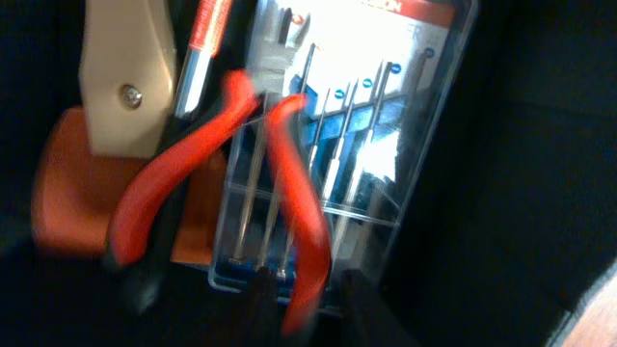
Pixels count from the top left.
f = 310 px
Prompt: If this photo were placed immediately to the left of another photo, would the pliers seen at (178, 160) be closer to the join than to this photo's outer edge?
Response: no

Prompt: Would the pliers seen at (178, 160) be on the right or left hand side of a person looking over the camera's shoulder?
Response: left

